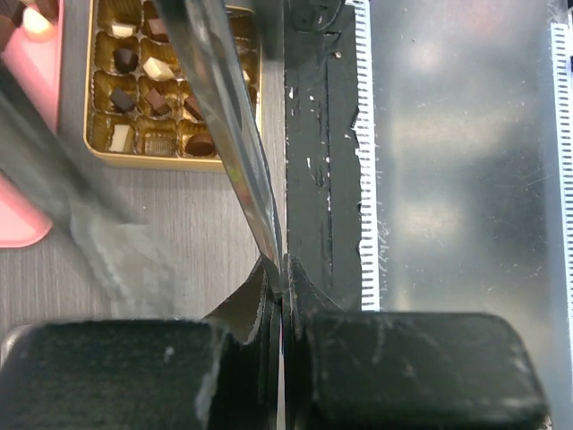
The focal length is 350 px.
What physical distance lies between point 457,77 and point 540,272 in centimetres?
33.2

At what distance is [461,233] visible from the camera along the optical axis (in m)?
0.52

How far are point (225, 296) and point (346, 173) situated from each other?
8.87 inches

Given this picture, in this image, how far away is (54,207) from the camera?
1.271 ft

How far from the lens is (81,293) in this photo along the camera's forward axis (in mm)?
389

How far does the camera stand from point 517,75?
56.3 cm

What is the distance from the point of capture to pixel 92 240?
395mm

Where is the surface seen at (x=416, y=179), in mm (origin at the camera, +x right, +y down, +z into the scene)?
(186, -54, 504)

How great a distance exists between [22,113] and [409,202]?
1.605 ft

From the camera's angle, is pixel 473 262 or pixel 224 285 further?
pixel 473 262

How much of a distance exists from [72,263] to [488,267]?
559mm

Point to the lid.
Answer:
(224,116)

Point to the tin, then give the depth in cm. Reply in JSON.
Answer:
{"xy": [144, 161], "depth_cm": 37.6}

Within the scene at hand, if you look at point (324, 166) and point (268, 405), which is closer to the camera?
point (268, 405)

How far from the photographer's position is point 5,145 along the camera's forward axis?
37.9 centimetres

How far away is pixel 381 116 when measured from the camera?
1.628 feet

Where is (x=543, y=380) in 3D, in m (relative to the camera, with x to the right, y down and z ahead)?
(0.391, 0.249, 0.531)

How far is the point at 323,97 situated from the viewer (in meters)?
0.48
